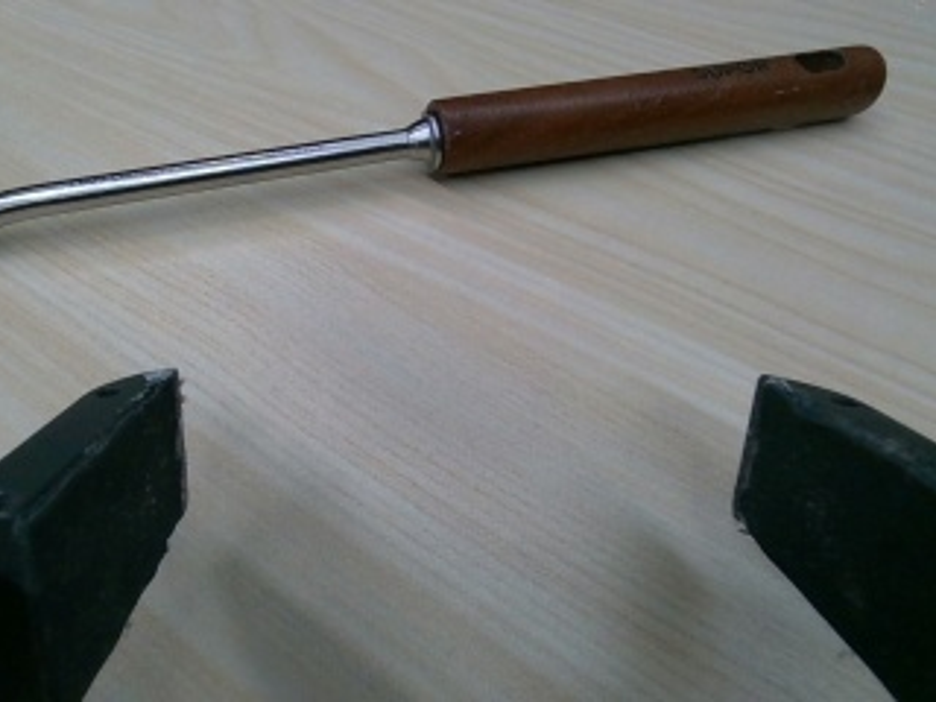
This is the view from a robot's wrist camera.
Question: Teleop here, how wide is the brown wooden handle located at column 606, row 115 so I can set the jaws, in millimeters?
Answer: about 16 millimeters

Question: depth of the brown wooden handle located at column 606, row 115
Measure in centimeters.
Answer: about 15.4 centimeters

